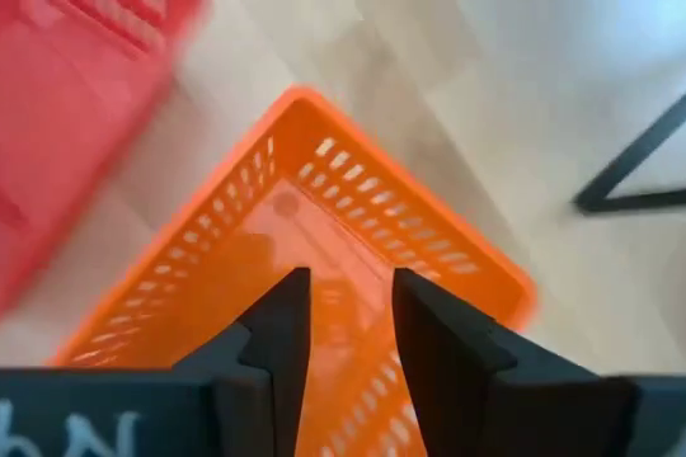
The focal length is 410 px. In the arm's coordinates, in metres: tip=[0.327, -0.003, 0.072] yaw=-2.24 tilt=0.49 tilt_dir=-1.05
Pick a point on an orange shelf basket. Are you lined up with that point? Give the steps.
Orange shelf basket: pixel (309, 202)
Going straight down, the gripper lands at: (303, 286)
Gap right in the picture ≈ 0.002 m
Gap up in the picture ≈ 0.039 m
Picture right, in the arm's axes = (cos(yaw), sin(yaw)) = (cos(-2.24), sin(-2.24)) = (-0.620, -0.784)
Picture up, in the arm's axes = (-sin(yaw), cos(yaw)) = (0.784, -0.620)
Move = gap right × picture right + gap up × picture up = 0.002 × (-0.620, -0.784) + 0.039 × (0.784, -0.620) = (0.029, -0.026) m
Target = tip + move = (0.327, -0.003) + (0.029, -0.026) = (0.356, -0.029) m
Length of the move = √(0.029² + (-0.026)²) = 0.039 m
Lined up (within 0.02 m)? 0.039 ≥ 0.02, so no
